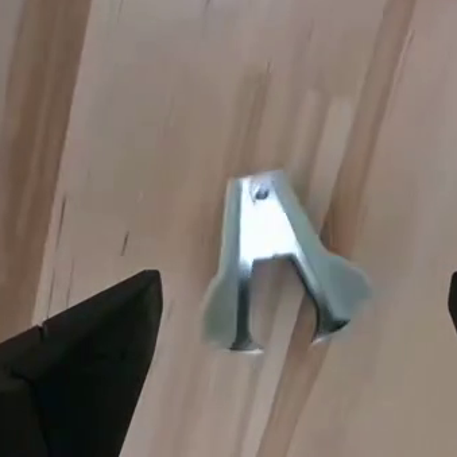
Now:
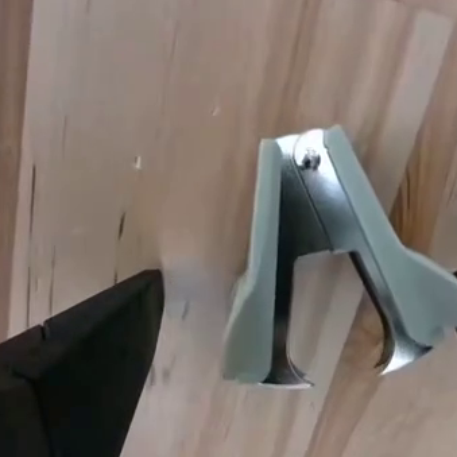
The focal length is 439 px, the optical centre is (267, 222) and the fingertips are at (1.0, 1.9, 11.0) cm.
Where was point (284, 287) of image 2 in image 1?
[245, 282]
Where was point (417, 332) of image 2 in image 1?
[338, 310]
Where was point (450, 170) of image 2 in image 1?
[360, 206]
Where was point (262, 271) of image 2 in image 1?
[228, 268]
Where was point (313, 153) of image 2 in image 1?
[264, 187]
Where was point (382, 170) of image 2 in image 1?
[313, 202]
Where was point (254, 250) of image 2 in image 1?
[222, 256]
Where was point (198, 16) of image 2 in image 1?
[187, 97]
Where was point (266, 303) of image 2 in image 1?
[232, 292]
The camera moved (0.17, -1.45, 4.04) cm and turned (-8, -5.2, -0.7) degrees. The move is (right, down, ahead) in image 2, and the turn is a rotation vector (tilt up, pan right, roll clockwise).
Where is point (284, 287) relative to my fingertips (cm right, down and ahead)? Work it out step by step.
Match in image 1: (245, 282)
Lens distortion: small
With the camera's turn undone = (245, 282) rotated by (8, 5.2, 0.7) degrees = (285, 220)
Shift in y = 220 − 287 = -67 px
Pixels from centre = 220 − 222 = -2 px
Depth = (focal length × move down − pixels from centre × move ahead) ÷ shift = (439 × (-1.45) − (-2) × 4.04) ÷ (-67) = (-636.55 − (-8.08)) ÷ (-67) = -628.47 ÷ (-67) = 9.4 cm
Right of the camera = (x − centre x) × depth ÷ focal length = (284 − 267) × 9.4 ÷ 439 = 0.4 cm
Down from the camera = (y − centre y) × depth ÷ focal length = (287 − 222) × 9.4 ÷ 439 = 1.4 cm
From the fingertips = (right, down, depth) − fingertips = (0.4, 1.4, 9.4) − (1.0, 1.9, 11.0) = (-0.6, -0.5, -1.6) cm
Between the fingers? maybe
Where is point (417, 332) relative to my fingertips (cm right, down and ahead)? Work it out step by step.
Match in image 1: (338, 310)
Lens distortion: small
With the camera's turn undone = (338, 310) rotated by (8, 5.2, 0.7) degrees = (377, 250)
Shift in y = 250 − 332 = -82 px
Pixels from centre = 250 − 222 = 28 px
Depth = (focal length × move down − pixels from centre × move ahead) ÷ shift = (439 × (-1.45) − 28 × 4.04) ÷ (-82) = (-636.55 − 113.12) ÷ (-82) = -749.67 ÷ (-82) = 9.1 cm
Right of the camera = (x − centre x) × depth ÷ focal length = (417 − 267) × 9.1 ÷ 439 = 3.1 cm
Down from the camera = (y − centre y) × depth ÷ focal length = (332 − 222) × 9.1 ÷ 439 = 2.3 cm
From the fingertips = (right, down, depth) − fingertips = (3.1, 2.3, 9.1) − (1.0, 1.9, 11.0) = (2.1, 0.4, -1.9) cm
Between the fingers? maybe
